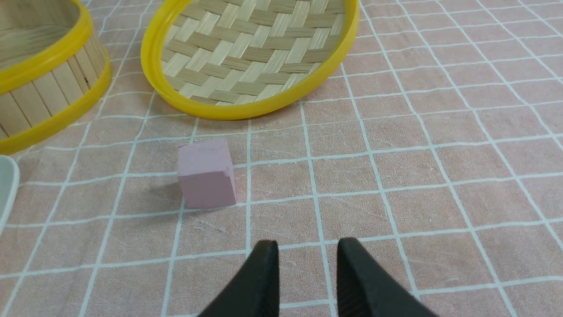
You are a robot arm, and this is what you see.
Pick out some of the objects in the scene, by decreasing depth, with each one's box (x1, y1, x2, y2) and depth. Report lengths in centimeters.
yellow-rimmed woven lid: [141, 0, 358, 120], 41.4 cm
yellow-rimmed bamboo basket: [0, 0, 111, 154], 34.6 cm
white bowl: [0, 155, 20, 236], 29.1 cm
pink cube: [178, 139, 236, 209], 26.4 cm

